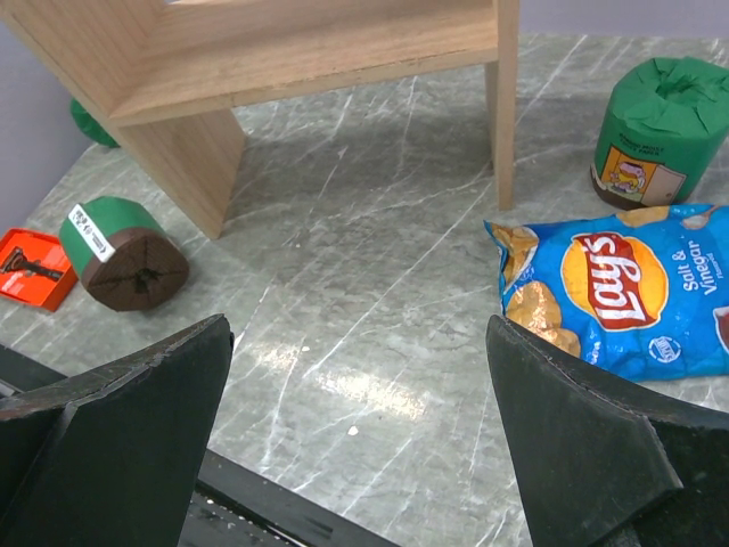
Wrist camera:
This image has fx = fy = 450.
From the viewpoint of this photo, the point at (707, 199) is 18.7 inches away.
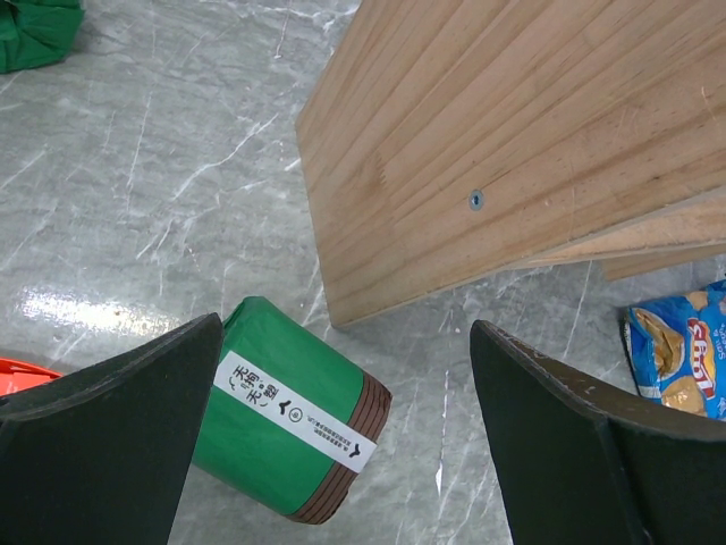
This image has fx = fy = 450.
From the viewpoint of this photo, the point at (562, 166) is 6.8 inches away.
